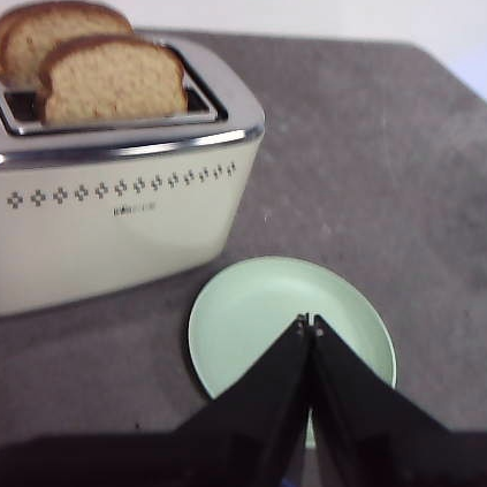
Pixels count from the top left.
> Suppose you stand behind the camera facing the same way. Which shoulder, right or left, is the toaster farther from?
Right.
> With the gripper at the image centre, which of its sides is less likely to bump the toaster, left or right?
Right.
